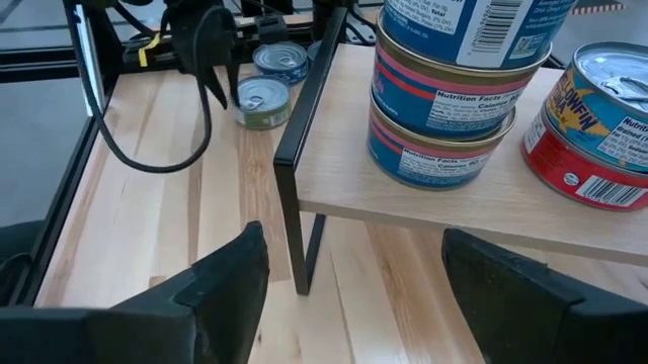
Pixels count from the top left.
What's the approach-axis offset to the red-labelled tin at column 579, row 176 from the fingertips? Use inches. Round it.
That'd be 3 inches.
Figure out whether the red-labelled tin at column 579, row 176 lies left or right of the hand.
Easy: right.
